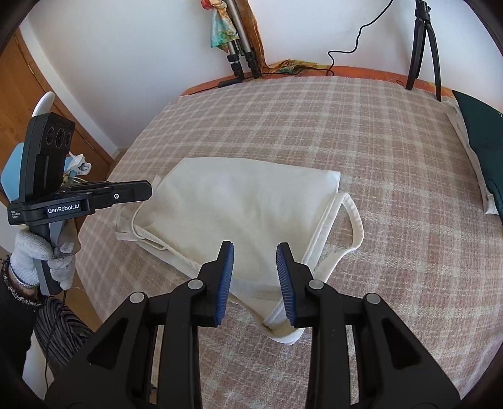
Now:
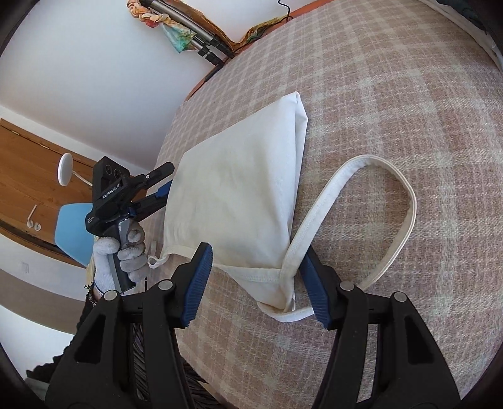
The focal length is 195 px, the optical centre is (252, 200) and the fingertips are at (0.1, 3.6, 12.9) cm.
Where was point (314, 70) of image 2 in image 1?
[348, 149]
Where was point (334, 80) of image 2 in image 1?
[364, 169]
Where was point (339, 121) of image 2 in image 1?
[361, 212]
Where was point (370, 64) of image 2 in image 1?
[396, 170]
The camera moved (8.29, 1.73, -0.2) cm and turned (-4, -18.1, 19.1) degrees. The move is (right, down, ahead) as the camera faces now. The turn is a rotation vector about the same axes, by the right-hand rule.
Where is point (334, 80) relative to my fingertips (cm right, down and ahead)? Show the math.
Match in image 1: (364, 169)
Lens distortion: noticeable, but triangulation still works here
Without the rotation = (364, 169) rotated by (4, 18.1, -19.1) degrees = (445, 86)
Parallax in x = 445 - 334 = 111 px
Pixels from centre = 445 - 252 = 193 px
Depth = (focal length * move right - pixels from centre * move ahead) / parallax = (195 * 8.29 - 193 * (-0.2)) / 111 = (1616.55 - (-38.6)) / 111 = 1655.15 / 111 = 14.9 cm
Right of the camera: about 7.8 cm
Down from the camera: about -11.5 cm
Offset = (right, down, depth) - fingertips = (7.8, -11.5, 14.9) - (0.1, 3.6, 12.9) = (7.7, -15.1, 2.0) cm
Would closing now pinch that exact spot? no
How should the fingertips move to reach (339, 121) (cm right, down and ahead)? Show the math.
Match in image 1: (361, 212)
Lens distortion: too large to triangulate
Estimated depth: about 12.9 cm
Right of the camera: about 6.6 cm
Down from the camera: about -5.9 cm
Offset = (right, down, depth) - fingertips = (6.6, -5.9, 12.9) - (0.1, 3.6, 12.9) = (6.5, -9.5, 0.0) cm
Would closing now pinch that exact spot? no
